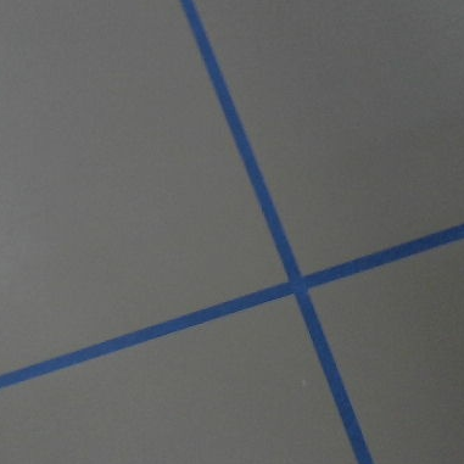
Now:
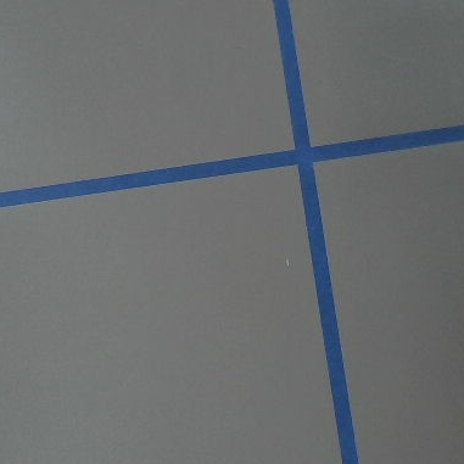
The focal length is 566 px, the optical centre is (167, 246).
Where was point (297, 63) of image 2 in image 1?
[276, 205]
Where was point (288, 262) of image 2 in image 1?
[304, 383]
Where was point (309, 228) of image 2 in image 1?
[317, 349]
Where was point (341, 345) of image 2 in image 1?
[369, 453]
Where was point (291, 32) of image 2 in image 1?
[265, 179]
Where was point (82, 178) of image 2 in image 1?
[110, 338]
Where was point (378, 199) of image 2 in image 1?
[373, 311]
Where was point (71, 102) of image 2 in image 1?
[90, 274]
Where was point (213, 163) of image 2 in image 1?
[220, 305]
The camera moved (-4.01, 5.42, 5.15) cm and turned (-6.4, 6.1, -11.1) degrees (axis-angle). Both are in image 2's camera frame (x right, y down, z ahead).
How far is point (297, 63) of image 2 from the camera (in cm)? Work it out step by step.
Same point in image 1: (276, 205)
Lens distortion: small
With the camera's turn undone = (276, 205) rotated by (6.4, -6.1, 11.1) degrees = (228, 158)
Disparity in y = 158 - 63 = 95 px
Pixels from centre = 158 - 246 = -88 px
Depth = (focal length · move down - pixels from centre · move ahead) / disparity = (566 · 5.42 - (-88) · 5.15) / 95 = (3067.72 - (-453.2)) / 95 = 3520.92 / 95 = 37.1 cm
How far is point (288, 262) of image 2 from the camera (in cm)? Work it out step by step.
Same point in image 1: (304, 383)
Lens distortion: small
With the camera's turn undone = (304, 383) rotated by (6.4, -6.1, 11.1) degrees = (218, 333)
Disparity in y = 333 - 262 = 71 px
Pixels from centre = 333 - 246 = 87 px
Depth = (focal length · move down - pixels from centre · move ahead) / disparity = (566 · 5.42 - 87 · 5.15) / 71 = (3067.72 - 448.05) / 71 = 2619.67 / 71 = 36.9 cm
